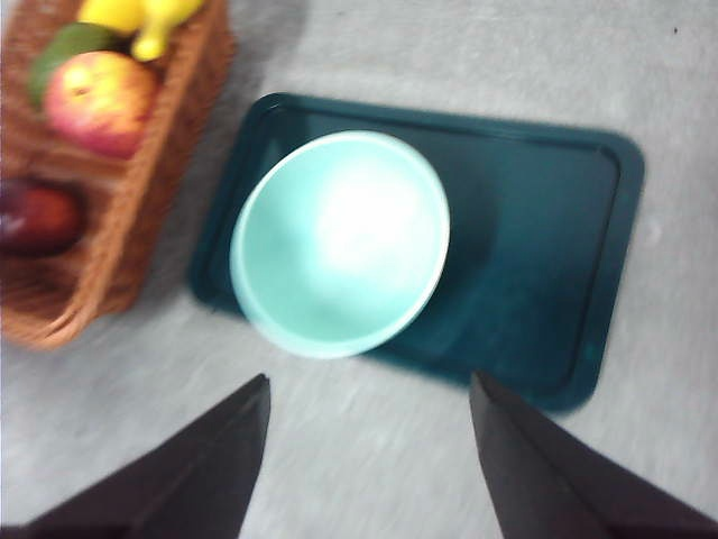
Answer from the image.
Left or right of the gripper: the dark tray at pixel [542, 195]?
Right
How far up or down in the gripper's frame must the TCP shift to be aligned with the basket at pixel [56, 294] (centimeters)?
8.0 cm down
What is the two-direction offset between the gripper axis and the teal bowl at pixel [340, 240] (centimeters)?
1.8 cm left, 2.9 cm down
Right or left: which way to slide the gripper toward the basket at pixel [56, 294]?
Left
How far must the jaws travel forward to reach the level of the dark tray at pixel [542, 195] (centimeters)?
18.8 cm
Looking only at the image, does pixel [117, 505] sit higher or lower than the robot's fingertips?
Lower
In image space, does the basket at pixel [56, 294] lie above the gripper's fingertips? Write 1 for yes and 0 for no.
1
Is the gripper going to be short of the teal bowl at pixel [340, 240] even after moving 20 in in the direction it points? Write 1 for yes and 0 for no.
0
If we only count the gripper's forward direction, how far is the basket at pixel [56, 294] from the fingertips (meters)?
0.234 m
